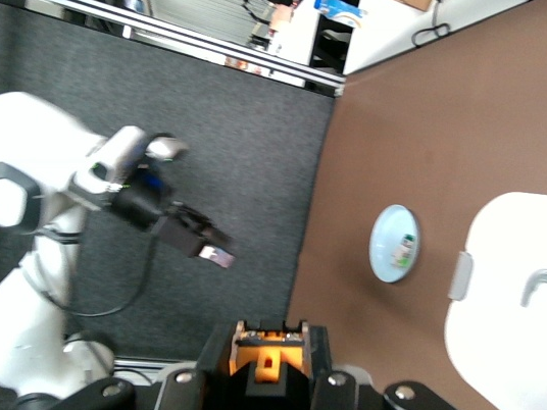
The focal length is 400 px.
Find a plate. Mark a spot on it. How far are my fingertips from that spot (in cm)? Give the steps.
Where the fingertips would meet: pixel (273, 349), depth ≈ 16.4 cm
Plate: pixel (395, 232), depth ≈ 94.1 cm
Ahead = object depth − fingertip depth = 94.1 − 16.4 = 77.7 cm
Right of the fingertips ≈ 23.9 cm
Down from the fingertips ≈ 0.3 cm
Distance = √(ahead² + right² + down²) = √(77.7² + 23.9² + 0.3²) = 81.3 cm
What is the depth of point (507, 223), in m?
0.46
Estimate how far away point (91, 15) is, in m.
1.26
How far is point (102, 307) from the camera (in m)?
1.44
